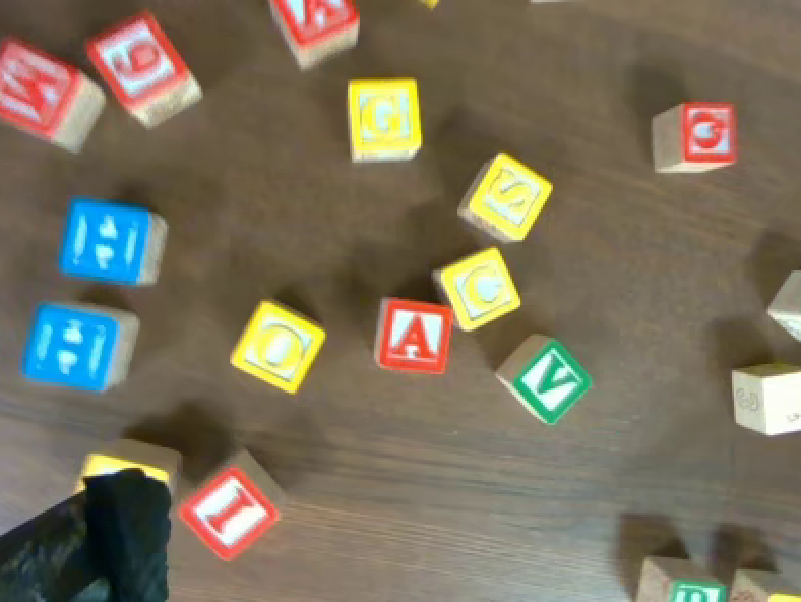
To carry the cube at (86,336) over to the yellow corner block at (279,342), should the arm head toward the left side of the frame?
no
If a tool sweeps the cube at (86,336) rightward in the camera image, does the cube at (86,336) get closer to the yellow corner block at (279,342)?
yes
